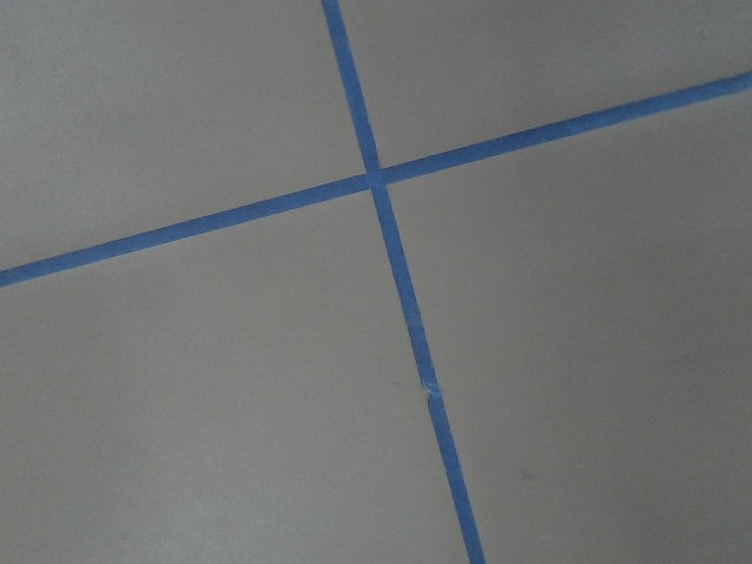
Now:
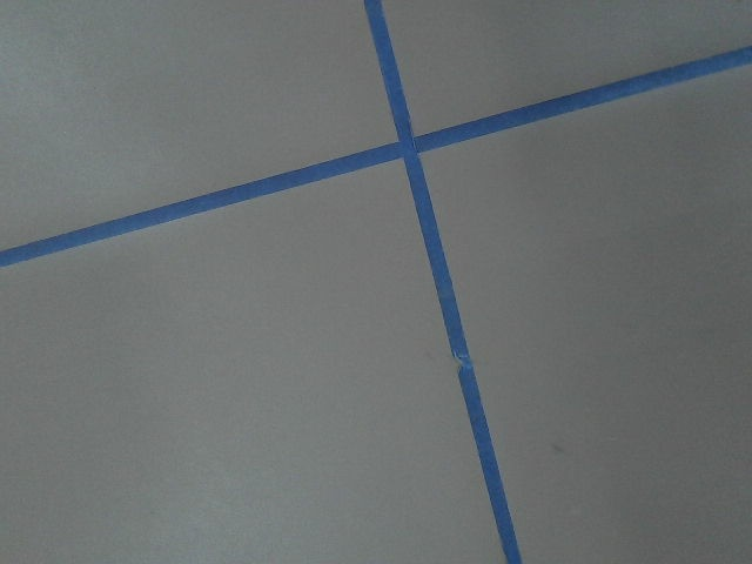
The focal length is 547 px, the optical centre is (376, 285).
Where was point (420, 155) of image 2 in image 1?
[387, 187]
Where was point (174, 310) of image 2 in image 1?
[144, 339]
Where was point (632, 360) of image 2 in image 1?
[599, 389]
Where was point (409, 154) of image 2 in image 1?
[376, 186]
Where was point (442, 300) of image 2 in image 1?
[410, 329]
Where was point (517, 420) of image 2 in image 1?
[485, 447]
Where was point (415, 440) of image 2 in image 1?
[384, 467]
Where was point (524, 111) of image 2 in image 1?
[491, 142]
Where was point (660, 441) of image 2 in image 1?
[627, 468]
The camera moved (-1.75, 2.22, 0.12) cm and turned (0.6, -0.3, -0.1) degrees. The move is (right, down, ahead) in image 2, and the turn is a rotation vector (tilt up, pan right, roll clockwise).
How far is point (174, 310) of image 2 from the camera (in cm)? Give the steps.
In image 1: (144, 339)
Lens distortion: small
With the camera's turn undone = (144, 339) rotated by (-0.6, 0.3, 0.1) degrees = (147, 344)
Disparity in y = 344 - 310 = 34 px
Pixels from centre = 344 - 285 = 59 px
Depth = (focal length × move down - pixels from centre × move ahead) / disparity = (547 × 2.22 - 59 × 0.12) / 34 = (1214.34 - 7.08) / 34 = 1207.26 / 34 = 35.5 cm
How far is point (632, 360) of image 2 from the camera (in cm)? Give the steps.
In image 1: (599, 389)
Lens distortion: small
With the camera's turn undone = (599, 389) rotated by (-0.6, 0.3, 0.1) degrees = (603, 396)
Disparity in y = 396 - 360 = 36 px
Pixels from centre = 396 - 285 = 111 px
Depth = (focal length × move down - pixels from centre × move ahead) / disparity = (547 × 2.22 - 111 × 0.12) / 36 = (1214.34 - 13.32) / 36 = 1201.02 / 36 = 33.4 cm
